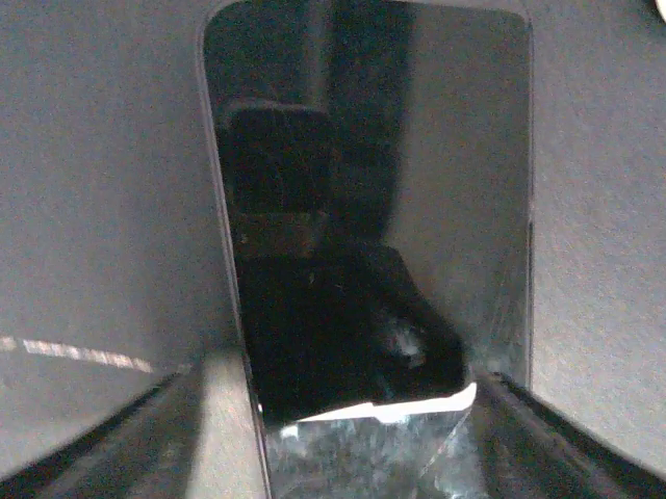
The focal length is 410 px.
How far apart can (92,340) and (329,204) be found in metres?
0.063

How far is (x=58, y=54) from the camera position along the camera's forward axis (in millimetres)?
80

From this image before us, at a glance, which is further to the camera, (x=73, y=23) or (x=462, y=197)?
(x=462, y=197)

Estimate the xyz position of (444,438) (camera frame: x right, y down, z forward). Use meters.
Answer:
(0.029, 0.048, 0.106)

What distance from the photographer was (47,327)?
92 mm

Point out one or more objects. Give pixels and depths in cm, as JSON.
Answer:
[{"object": "phone", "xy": [364, 208], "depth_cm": 9.5}]

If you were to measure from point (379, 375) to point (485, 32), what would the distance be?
3.25 inches

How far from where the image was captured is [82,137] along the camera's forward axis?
0.275 ft

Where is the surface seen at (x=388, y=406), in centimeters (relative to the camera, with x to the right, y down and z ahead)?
(1.3, 3.8, 10.0)

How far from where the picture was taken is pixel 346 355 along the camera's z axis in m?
0.095

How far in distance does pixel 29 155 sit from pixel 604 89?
13.1cm

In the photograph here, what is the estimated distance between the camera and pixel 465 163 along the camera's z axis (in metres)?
0.098

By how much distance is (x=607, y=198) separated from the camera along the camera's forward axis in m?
0.106

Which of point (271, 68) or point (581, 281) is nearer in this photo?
point (271, 68)

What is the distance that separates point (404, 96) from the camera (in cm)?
9.1

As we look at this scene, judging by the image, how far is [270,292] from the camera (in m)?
0.090

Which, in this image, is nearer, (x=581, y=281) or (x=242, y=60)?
(x=242, y=60)

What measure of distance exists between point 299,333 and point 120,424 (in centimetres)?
3.9
